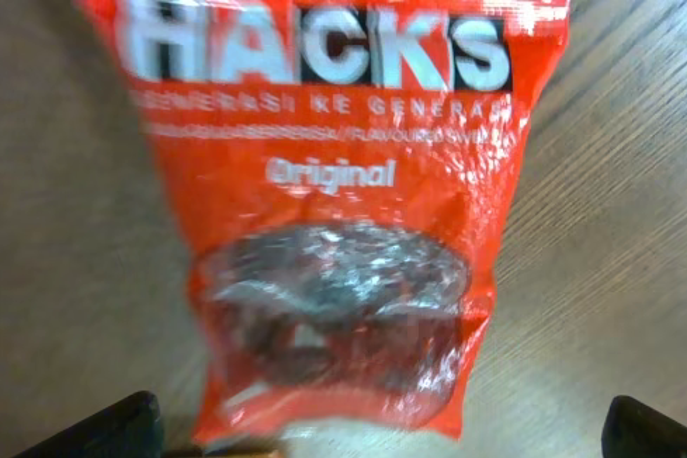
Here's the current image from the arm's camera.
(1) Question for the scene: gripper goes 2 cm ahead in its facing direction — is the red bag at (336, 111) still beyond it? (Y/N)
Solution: Y.
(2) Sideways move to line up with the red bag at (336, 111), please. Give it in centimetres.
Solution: 1.1 cm left.
